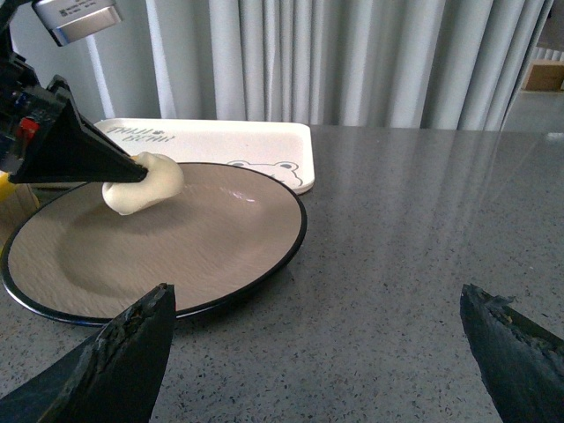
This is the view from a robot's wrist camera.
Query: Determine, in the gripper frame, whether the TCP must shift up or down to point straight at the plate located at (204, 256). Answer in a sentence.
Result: In the tool frame, pointing straight at the plate located at (204, 256) requires the gripper to move down.
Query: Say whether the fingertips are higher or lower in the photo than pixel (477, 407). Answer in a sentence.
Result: In the photo, the fingertips appear higher than pixel (477, 407).
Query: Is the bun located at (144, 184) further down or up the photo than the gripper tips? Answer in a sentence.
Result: The bun located at (144, 184) is further up in the photo.
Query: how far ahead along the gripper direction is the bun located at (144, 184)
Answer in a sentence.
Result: The axial distance from the jaws to the bun located at (144, 184) is 18.4 cm.
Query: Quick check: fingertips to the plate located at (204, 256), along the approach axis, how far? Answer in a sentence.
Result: In the pointing direction, the distance still to close between the jaws and the plate located at (204, 256) is 16.0 cm.
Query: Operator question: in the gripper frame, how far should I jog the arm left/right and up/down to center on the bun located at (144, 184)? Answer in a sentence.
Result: In the end effector's frame, pointing the fingers straight at the bun located at (144, 184) calls for a shift of 12.1 cm left and 5.1 cm down.
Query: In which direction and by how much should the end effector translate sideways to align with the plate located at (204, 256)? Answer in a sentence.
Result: For the fingers to line up with the plate located at (204, 256), the hand should shift 7.4 cm left.
